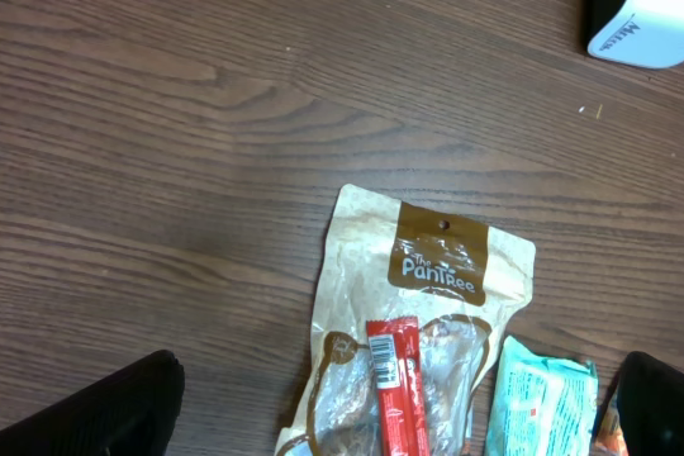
Operator: If a laser pointer's dot moved from the brown snack pouch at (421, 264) to the teal packet at (544, 403) on a screen displaying this picture, would it travel left or right?
Robot: Right.
Operator: If the screen darkens row by row starting at the bottom, which of the teal packet at (544, 403) or the brown snack pouch goes dark first?
Robot: The teal packet.
Operator: Which word, left or right, makes 'the teal packet at (544, 403) is not to the ___ of the gripper' true from the camera's view?
Robot: Left.
